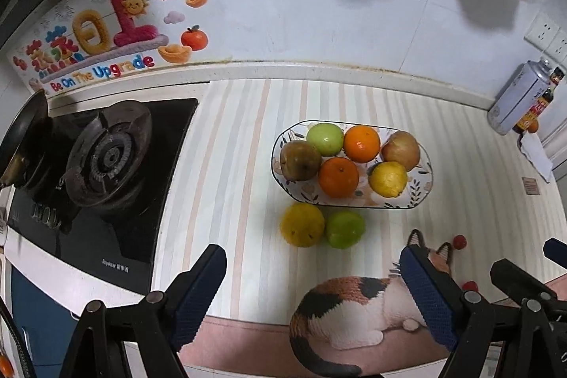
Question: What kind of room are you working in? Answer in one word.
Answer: Kitchen

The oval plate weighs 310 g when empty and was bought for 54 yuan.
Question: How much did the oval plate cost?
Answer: 54 yuan

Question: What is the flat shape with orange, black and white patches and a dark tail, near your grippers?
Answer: It is a picture of a calico cat.

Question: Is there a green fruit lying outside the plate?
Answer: Yes, there is.

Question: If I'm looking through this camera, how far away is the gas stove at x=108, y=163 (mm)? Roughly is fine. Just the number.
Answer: 368

